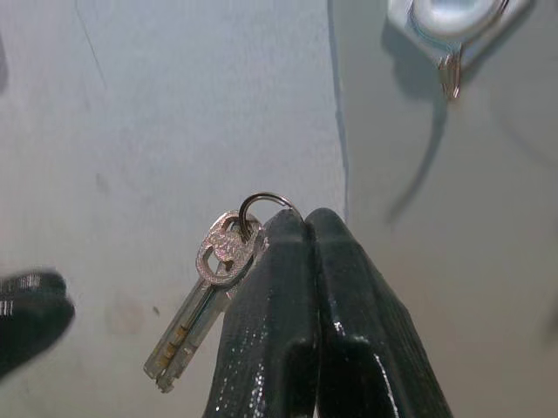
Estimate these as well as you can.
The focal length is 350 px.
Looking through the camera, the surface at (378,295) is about 6.4 centimetres away.
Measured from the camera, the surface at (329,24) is 16.2 centimetres away.
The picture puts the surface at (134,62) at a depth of 25.4 centimetres.
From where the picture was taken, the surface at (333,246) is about 7.4 centimetres away.
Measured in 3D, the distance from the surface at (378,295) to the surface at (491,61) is 10.9 centimetres.
